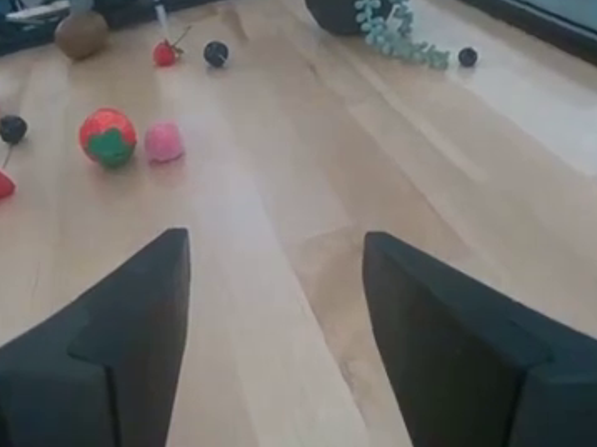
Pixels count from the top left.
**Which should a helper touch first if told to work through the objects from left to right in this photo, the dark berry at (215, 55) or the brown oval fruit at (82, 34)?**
the brown oval fruit

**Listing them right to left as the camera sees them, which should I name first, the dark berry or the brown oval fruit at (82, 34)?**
the dark berry

